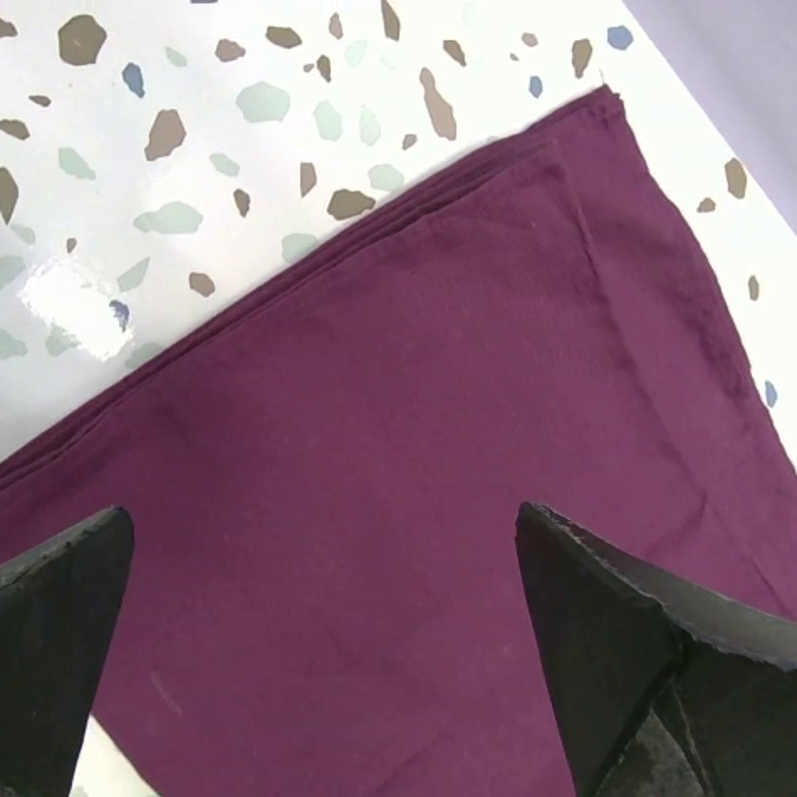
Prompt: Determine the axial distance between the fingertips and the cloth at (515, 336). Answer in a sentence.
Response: Measured along the approach axis, the fingertips are short of the cloth at (515, 336) by 13.7 centimeters.

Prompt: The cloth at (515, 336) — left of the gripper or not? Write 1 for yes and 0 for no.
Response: 0

